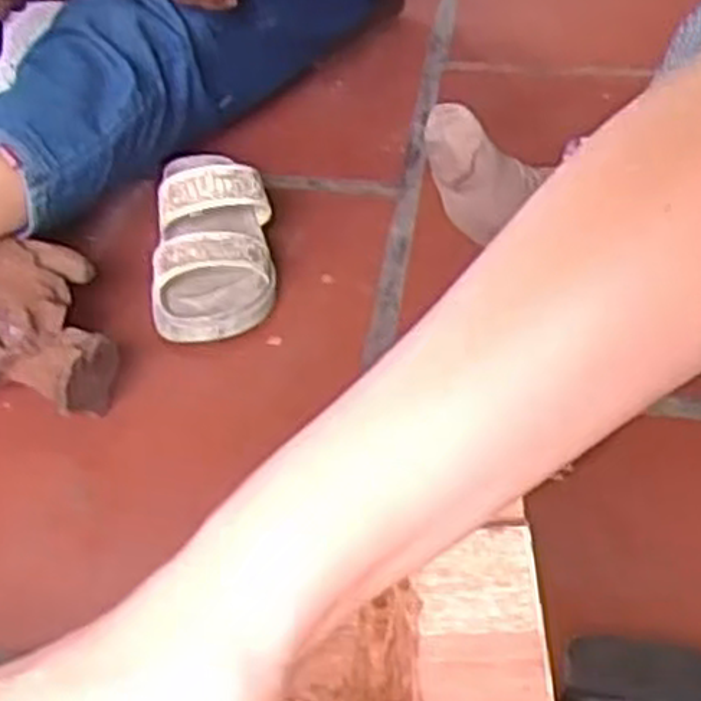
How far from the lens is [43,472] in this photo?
2.315ft

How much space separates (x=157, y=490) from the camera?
2.336 feet

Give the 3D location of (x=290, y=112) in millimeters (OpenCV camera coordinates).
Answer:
(-60, -235, 1084)

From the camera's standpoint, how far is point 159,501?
2.316ft

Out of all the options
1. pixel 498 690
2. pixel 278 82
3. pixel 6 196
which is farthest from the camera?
pixel 278 82

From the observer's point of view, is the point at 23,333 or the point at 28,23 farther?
the point at 28,23

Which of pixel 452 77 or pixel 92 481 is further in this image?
pixel 452 77

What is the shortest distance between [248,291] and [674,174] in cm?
56.1

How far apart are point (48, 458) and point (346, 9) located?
0.58m

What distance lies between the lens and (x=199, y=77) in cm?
93.5

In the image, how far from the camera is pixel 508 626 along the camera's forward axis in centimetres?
33.7

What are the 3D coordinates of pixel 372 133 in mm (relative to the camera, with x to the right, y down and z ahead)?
(23, -231, 1166)

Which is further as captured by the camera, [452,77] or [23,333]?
[452,77]

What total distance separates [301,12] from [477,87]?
19.3 cm

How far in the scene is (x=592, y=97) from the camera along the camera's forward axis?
1.10 metres

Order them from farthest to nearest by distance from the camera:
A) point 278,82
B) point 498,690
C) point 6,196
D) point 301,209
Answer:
point 278,82, point 301,209, point 6,196, point 498,690

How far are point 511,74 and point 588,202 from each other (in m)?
0.84

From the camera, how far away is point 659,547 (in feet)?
2.19

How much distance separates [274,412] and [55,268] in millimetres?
182

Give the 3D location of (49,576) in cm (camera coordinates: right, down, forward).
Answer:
(-17.9, 13.4, 65.3)

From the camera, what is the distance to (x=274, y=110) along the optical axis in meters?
1.05

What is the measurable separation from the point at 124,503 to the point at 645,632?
319mm

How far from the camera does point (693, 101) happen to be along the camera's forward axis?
0.29 m
